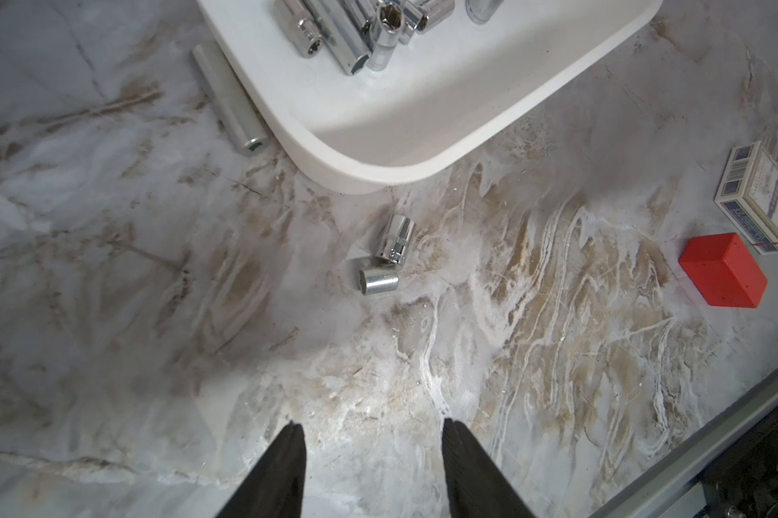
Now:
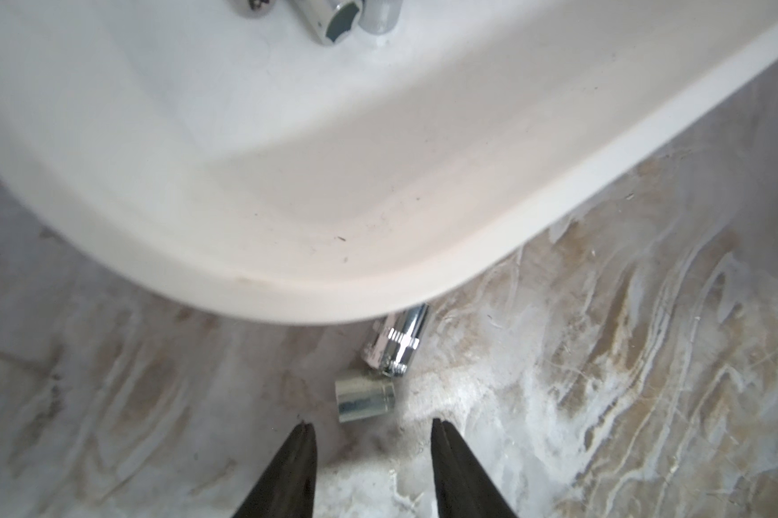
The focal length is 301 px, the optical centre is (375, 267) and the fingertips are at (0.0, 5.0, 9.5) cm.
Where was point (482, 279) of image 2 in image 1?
[442, 217]
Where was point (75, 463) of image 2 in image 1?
[197, 328]
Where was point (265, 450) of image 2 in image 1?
[317, 321]
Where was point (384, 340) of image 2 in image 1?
[393, 243]
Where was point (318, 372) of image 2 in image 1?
[348, 272]
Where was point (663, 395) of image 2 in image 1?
[552, 292]
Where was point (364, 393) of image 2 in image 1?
[381, 275]
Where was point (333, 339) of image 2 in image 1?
[356, 251]
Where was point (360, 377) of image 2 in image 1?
[377, 268]
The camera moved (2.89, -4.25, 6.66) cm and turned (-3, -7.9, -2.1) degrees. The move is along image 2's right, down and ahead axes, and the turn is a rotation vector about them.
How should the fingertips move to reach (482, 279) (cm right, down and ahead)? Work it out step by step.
Same point in image 1: (442, 217)
Lens distortion: small
Corrected for the turn = (442, 217) rotated by (3, 7.9, 2.1) degrees = (490, 202)
Parallax in y = 202 - 279 = -77 px
Pixels from centre = 202 - 267 = -65 px
Depth = (focal length · move down - pixels from centre · move ahead) / parallax = (301 · (-4.25) - (-65) · 6.66) / (-77) = (-1279.25 - (-432.9)) / (-77) = -846.35 / (-77) = 11.0 cm
Right of the camera = (x - centre x) · depth / focal length = (482 - 375) · 11.0 / 301 = 3.9 cm
Down from the camera = (y - centre y) · depth / focal length = (279 - 267) · 11.0 / 301 = 0.4 cm
From the fingertips = (right, down, depth) - fingertips = (3.9, 0.4, 11.0) - (0.0, 5.0, 9.5) = (3.9, -4.6, 1.5) cm
Would closing now pinch that exact spot? no
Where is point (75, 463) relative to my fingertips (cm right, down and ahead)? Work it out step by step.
Same point in image 1: (197, 328)
Lens distortion: small
Corrected for the turn = (197, 328) rotated by (3, 7.9, 2.1) degrees = (249, 303)
Parallax in x = 249 - 75 = 174 px
Pixels from centre = 249 - 375 = -126 px
Depth = (focal length · move right - pixels from centre · move ahead) / parallax = (301 · 2.89 - (-126) · 6.66) / 174 = (869.89 - (-839.16)) / 174 = 1709.05 / 174 = 9.8 cm
Right of the camera ≈ -9.9 cm
Down from the camera ≈ 6.0 cm
From the fingertips = (right, down, depth) - fingertips = (-9.9, 6.0, 9.8) - (0.0, 5.0, 9.5) = (-9.9, 1.0, 0.3) cm
Would closing now pinch that exact spot? no
